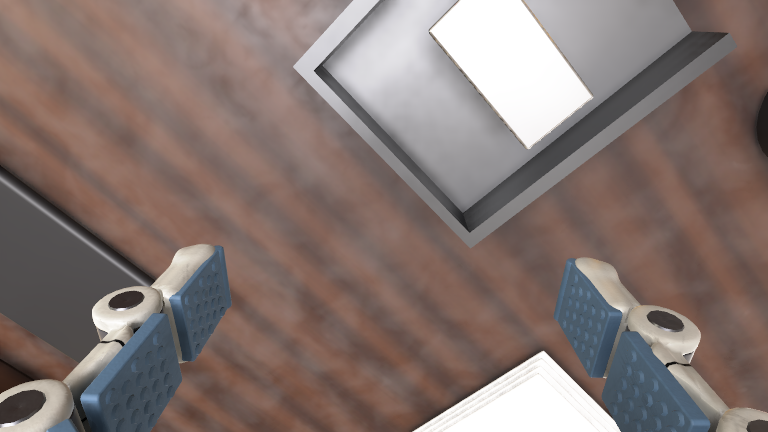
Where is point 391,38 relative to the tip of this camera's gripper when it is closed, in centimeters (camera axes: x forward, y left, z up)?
(16.7, -0.2, 14.7)

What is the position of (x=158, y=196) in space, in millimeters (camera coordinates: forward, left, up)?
(371, 195, 17)

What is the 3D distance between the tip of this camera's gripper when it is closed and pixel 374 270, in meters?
0.259

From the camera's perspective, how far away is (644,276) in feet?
1.278

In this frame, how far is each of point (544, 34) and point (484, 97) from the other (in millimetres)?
47

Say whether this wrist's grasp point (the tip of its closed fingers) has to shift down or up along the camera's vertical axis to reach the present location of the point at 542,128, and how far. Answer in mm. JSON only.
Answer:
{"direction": "up", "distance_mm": 76}

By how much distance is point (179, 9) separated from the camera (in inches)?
12.15

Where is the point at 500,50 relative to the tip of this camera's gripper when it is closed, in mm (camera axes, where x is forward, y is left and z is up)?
(112, -65, 118)

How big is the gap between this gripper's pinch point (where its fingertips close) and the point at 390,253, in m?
0.249

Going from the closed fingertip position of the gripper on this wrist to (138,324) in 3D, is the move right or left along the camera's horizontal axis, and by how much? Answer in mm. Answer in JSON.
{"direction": "left", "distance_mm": 61}

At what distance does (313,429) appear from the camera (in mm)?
486

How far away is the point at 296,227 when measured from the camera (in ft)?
1.244

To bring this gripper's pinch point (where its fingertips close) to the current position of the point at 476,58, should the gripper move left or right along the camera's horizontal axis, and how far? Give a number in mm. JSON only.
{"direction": "right", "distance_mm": 52}

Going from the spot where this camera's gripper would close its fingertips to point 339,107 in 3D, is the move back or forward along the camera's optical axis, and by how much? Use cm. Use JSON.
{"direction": "forward", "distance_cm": 15.1}

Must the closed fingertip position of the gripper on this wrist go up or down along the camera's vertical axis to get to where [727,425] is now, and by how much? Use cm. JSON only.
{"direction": "down", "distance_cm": 1.7}

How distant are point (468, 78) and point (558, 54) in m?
0.053

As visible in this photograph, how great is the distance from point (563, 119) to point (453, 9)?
0.095 m

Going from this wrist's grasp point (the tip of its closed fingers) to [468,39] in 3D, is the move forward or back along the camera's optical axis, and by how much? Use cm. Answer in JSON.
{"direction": "forward", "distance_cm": 11.0}

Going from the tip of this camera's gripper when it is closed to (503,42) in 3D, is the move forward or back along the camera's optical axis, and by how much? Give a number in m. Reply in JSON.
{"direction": "forward", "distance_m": 0.110}

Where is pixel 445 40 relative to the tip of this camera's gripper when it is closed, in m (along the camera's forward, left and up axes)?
(0.111, -0.033, 0.123)
